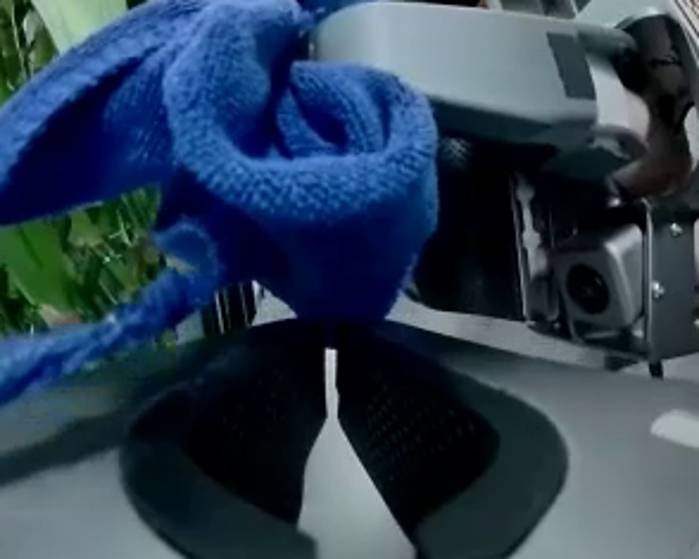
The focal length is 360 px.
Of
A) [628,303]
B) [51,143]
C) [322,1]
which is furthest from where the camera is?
[628,303]

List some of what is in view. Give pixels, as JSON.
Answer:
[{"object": "cloth", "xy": [260, 141]}]

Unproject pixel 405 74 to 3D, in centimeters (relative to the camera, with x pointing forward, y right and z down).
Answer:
(8.2, 1.6, -5.2)

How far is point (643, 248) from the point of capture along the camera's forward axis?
0.117m

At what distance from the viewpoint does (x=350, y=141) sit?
75mm

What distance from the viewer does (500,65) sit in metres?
0.085

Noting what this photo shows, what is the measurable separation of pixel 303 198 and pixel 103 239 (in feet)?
0.990

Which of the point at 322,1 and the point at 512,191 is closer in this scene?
the point at 322,1

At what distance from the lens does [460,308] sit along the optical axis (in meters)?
0.154

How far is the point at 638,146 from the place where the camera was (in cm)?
10.6

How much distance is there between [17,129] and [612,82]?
0.575 feet

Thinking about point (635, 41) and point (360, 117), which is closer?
point (360, 117)

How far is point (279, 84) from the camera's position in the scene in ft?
0.247

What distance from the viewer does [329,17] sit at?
8.2 cm

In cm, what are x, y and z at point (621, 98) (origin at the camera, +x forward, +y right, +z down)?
(10.0, 10.0, -5.6)

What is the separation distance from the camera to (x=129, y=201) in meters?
0.289

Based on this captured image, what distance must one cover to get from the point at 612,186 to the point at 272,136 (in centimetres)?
13.4
